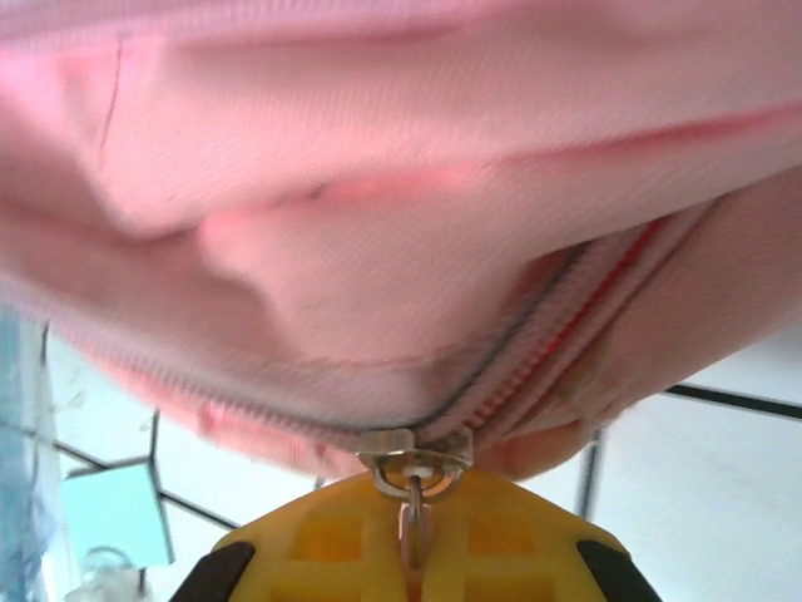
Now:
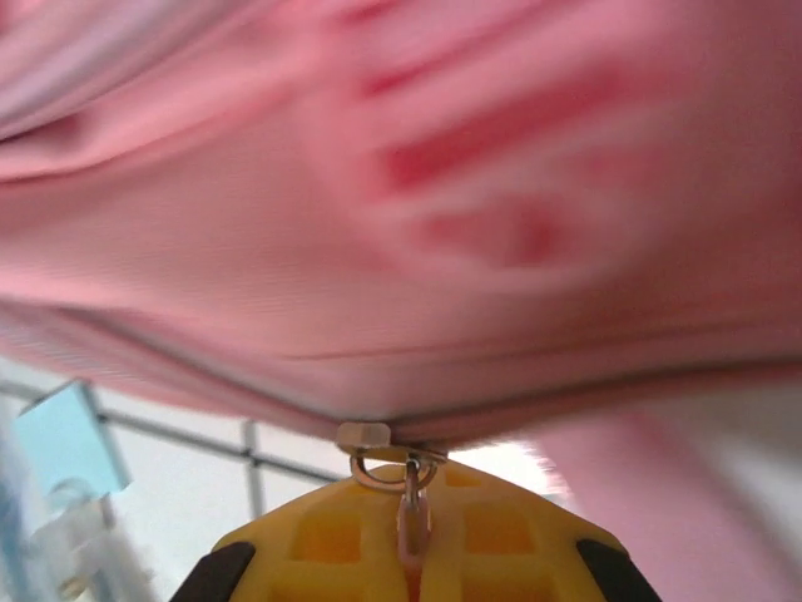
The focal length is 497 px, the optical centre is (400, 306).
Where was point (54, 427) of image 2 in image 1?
[107, 495]
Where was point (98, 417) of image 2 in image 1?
[158, 493]
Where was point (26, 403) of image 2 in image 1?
[80, 465]
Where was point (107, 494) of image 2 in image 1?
[146, 567]
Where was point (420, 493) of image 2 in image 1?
on the gripper
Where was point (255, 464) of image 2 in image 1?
hidden
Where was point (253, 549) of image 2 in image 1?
on the gripper
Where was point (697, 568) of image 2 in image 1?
out of view
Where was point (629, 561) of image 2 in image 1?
on the gripper
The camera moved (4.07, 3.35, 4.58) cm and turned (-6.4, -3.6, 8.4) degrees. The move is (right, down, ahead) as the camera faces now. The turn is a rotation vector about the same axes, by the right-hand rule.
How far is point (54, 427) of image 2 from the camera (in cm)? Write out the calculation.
Match in image 1: (107, 495)
Lens distortion: small
Without the rotation = (107, 495) rotated by (6.4, 3.6, -8.4) degrees = (182, 464)
Shift in x = 182 - 54 = 128 px
Pixels from centre = 182 - 400 = -218 px
Depth = (focal length * move right - pixels from centre * move ahead) / shift = (497 * 4.07 - (-218) * 4.58) / 128 = (2022.79 - (-998.44)) / 128 = 3021.23 / 128 = 23.6 cm
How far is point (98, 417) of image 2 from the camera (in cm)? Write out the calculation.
Match in image 1: (158, 493)
Lens distortion: small
Without the rotation = (158, 493) rotated by (6.4, 3.6, -8.4) degrees = (227, 457)
Shift in x = 227 - 98 = 129 px
Pixels from centre = 227 - 400 = -173 px
Depth = (focal length * move right - pixels from centre * move ahead) / shift = (497 * 4.07 - (-173) * 4.58) / 129 = (2022.79 - (-792.34)) / 129 = 2815.13 / 129 = 21.8 cm
